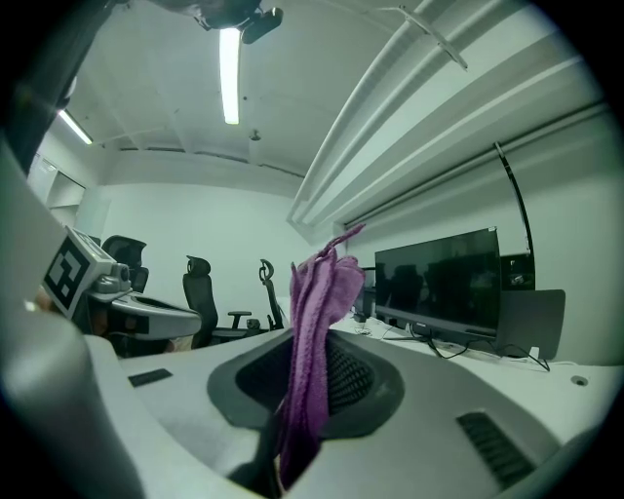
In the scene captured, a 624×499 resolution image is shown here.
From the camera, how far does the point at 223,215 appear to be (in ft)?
7.014

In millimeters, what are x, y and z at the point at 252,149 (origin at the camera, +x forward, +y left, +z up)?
(2152, 1060, 1807)

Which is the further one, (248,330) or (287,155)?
(287,155)

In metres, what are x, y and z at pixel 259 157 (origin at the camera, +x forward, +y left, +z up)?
(2.462, 1.024, 1.851)

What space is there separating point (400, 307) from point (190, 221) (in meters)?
2.790

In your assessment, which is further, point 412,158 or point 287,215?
point 287,215

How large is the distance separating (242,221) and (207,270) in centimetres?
127.1

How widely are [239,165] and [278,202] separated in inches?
43.40

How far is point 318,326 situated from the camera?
88 millimetres

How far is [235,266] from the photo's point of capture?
207.4cm

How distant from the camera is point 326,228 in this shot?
2.138 m

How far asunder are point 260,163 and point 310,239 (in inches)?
71.75

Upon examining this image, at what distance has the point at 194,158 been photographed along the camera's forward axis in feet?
6.881

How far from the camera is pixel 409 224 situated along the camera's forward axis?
106.0 cm

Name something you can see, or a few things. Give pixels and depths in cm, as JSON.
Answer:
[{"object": "cloth", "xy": [315, 331], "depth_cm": 8.6}]

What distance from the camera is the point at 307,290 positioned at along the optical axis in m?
0.104

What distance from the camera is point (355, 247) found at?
175.5 cm

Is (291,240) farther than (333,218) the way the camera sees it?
Yes
